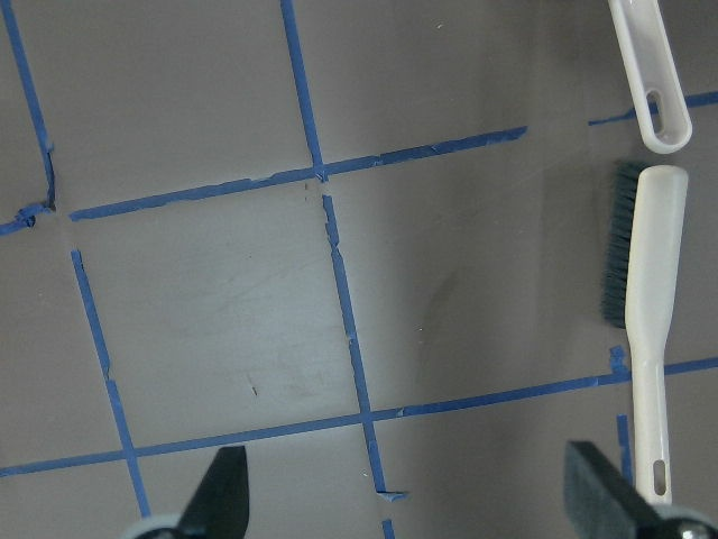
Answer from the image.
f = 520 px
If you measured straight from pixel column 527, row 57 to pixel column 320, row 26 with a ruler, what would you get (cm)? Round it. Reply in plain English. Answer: Straight-line distance, pixel column 527, row 57 to pixel column 320, row 26: 18 cm.
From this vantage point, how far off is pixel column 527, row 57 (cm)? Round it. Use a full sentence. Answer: The estimated depth of pixel column 527, row 57 from the camera is 44 cm.
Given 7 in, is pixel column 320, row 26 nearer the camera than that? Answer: No
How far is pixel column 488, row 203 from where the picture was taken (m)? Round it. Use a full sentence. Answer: From the viewpoint of this photo, pixel column 488, row 203 is 0.46 m away.
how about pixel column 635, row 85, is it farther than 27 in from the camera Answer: No
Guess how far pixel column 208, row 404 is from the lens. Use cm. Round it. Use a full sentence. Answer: The distance from the camera to pixel column 208, row 404 is 51 cm.
